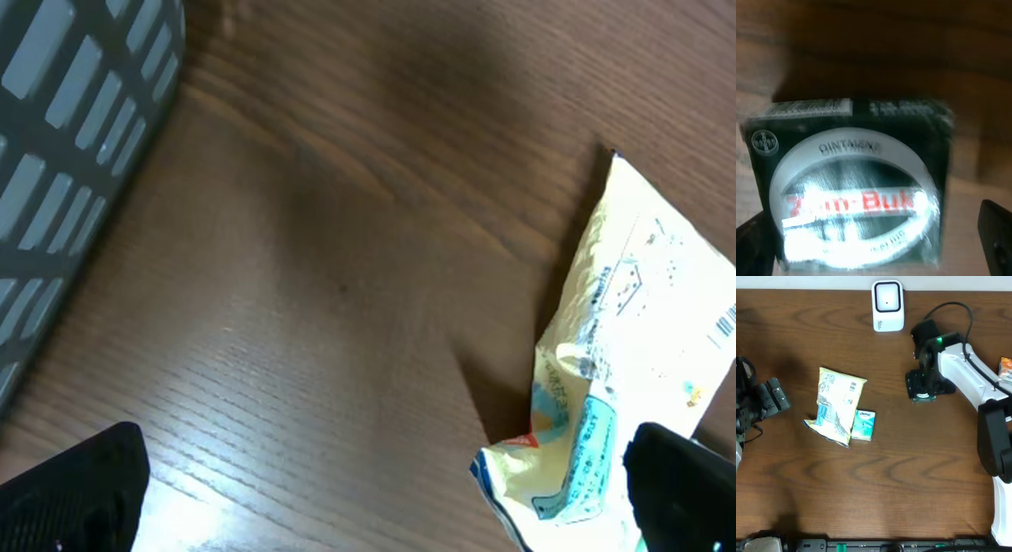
Question: Distance between end-effector fingertips and the yellow-white pouch at x=640, y=328 in inches? Roughly is fine. Don't use digits.
Answer: eight inches

